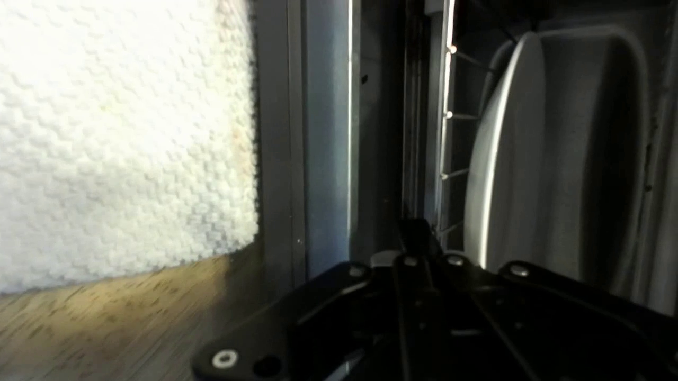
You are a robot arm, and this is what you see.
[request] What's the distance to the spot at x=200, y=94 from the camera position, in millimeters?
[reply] 131 mm
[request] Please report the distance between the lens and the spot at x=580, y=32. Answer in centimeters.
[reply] 28.9 cm
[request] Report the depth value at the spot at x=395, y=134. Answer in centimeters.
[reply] 26.1 cm
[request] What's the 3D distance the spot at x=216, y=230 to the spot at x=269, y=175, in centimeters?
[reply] 3.1 cm
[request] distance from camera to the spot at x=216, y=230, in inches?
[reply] 5.5 in
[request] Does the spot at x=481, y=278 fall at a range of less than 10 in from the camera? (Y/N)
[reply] Y
